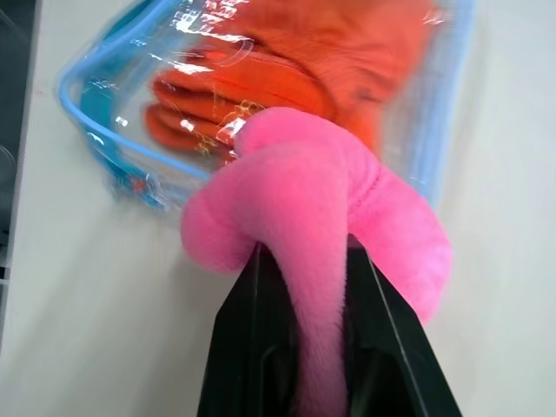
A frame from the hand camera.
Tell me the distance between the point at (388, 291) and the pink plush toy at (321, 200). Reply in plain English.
The estimated distance from the pink plush toy at (321, 200) to the point at (388, 291) is 2.1 cm.
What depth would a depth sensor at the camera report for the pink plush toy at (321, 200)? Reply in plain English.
The pink plush toy at (321, 200) appears at a camera distance of 6.6 cm.
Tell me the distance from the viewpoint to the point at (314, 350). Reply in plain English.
The point at (314, 350) lies at roughly 6.0 cm from the camera.
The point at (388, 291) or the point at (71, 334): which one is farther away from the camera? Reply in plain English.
Of the point at (388, 291) and the point at (71, 334), the more remote from the camera is the point at (71, 334).
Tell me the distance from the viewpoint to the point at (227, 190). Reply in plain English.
The camera sees the point at (227, 190) at a depth of 8.1 cm.
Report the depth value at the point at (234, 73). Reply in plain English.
In camera coordinates, the point at (234, 73) has a depth of 18.3 cm.
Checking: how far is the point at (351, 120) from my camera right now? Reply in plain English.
From where the picture was taken, the point at (351, 120) is about 16.9 cm away.
